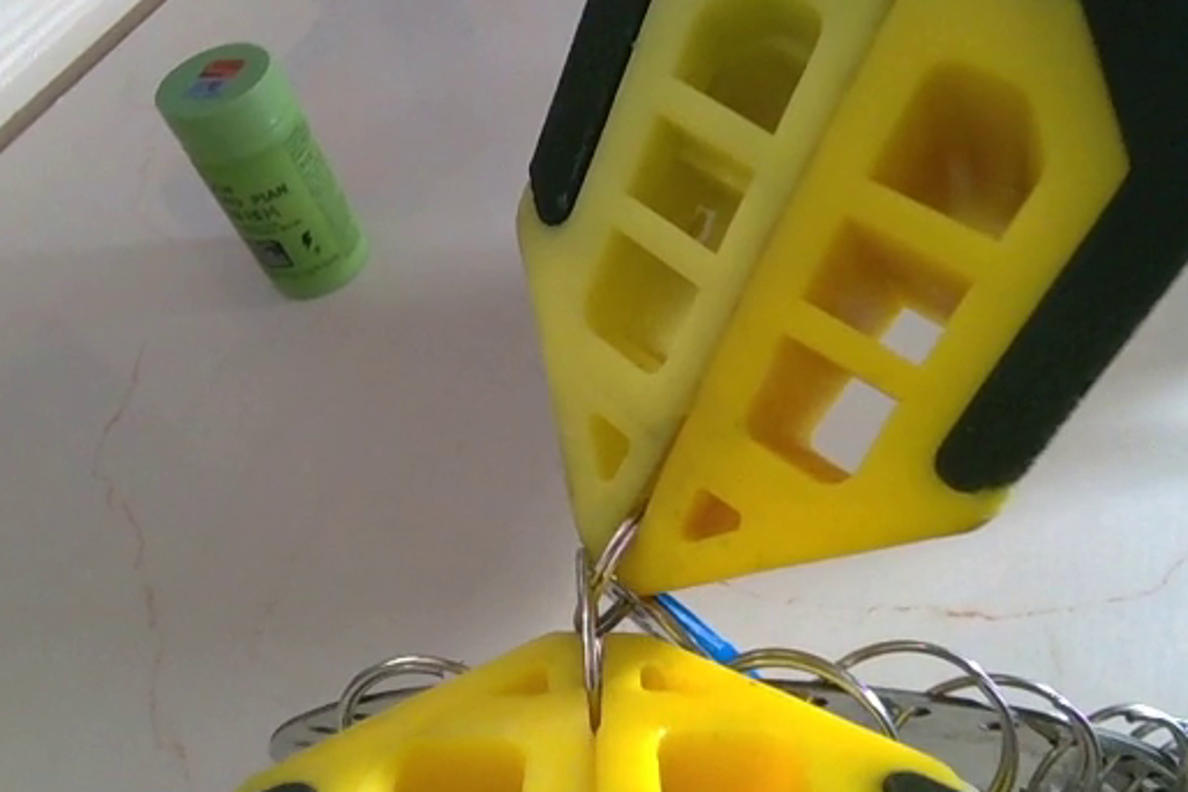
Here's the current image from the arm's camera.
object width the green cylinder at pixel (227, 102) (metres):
0.05
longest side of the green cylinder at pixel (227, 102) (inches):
4
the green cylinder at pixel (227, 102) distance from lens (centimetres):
35
